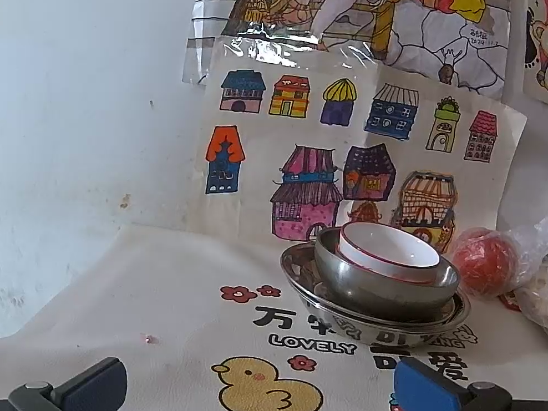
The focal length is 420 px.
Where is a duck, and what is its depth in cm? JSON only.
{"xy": [270, 389], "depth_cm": 24.9}
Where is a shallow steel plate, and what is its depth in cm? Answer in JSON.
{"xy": [366, 323], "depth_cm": 28.0}
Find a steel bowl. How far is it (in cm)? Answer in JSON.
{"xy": [382, 286], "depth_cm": 29.1}
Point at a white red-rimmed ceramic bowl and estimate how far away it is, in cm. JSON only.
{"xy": [389, 252], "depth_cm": 32.3}
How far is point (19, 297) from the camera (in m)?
0.550
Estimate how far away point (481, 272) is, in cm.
39.9
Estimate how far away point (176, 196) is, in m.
0.480
